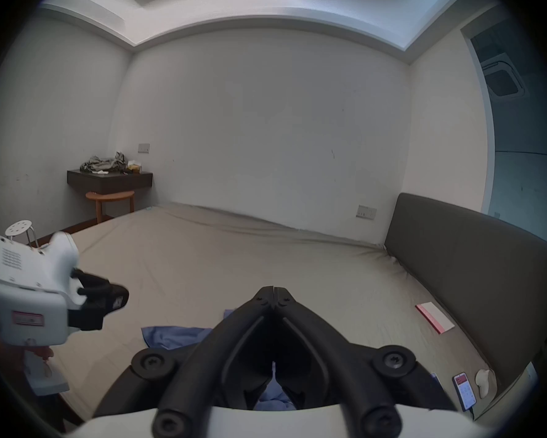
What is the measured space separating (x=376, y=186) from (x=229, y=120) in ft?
4.361

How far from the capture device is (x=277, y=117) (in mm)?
1228

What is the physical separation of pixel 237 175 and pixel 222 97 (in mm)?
709

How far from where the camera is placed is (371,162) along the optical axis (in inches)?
48.42

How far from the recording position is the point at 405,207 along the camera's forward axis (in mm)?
1112

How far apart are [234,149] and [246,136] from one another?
146mm

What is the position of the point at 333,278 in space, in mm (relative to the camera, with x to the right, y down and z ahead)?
(280, 281, 766)

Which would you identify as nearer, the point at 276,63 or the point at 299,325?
the point at 299,325

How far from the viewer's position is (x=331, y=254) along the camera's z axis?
1038 mm

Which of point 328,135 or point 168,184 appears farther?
point 168,184

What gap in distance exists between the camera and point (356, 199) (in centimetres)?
131.7

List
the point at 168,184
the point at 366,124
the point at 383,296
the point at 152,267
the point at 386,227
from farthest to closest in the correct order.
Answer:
the point at 168,184 → the point at 386,227 → the point at 366,124 → the point at 383,296 → the point at 152,267

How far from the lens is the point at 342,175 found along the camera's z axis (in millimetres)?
1286

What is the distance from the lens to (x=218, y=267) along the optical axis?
692mm

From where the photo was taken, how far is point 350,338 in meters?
0.424

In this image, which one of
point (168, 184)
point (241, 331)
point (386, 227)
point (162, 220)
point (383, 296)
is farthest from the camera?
point (168, 184)

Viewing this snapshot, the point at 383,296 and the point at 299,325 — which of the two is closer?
the point at 299,325

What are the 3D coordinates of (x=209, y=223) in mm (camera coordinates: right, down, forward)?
(-435, 32, 1145)

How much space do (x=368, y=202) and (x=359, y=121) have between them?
67.5 centimetres

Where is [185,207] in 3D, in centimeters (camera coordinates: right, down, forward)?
(-74.6, -9.5, 137.5)

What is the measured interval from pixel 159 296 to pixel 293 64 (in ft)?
5.758

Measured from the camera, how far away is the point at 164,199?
1.494 meters

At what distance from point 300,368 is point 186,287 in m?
0.583
